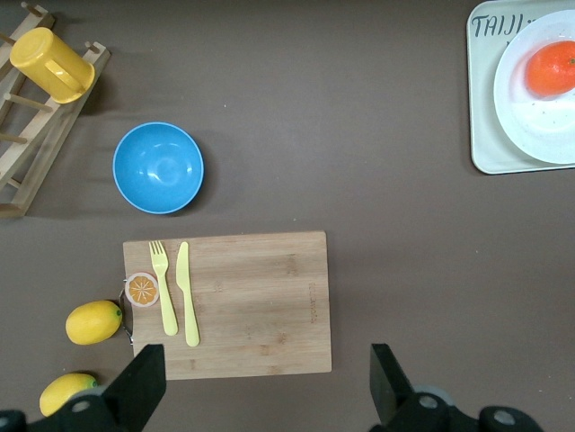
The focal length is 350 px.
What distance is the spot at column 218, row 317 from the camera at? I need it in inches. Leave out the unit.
22.4
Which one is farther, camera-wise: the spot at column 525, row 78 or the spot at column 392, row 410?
spot at column 525, row 78
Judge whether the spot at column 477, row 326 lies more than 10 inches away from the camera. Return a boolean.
True
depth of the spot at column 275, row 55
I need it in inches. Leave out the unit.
21.7
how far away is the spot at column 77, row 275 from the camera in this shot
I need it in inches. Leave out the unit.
22.6
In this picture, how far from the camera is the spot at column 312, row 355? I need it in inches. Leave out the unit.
22.6
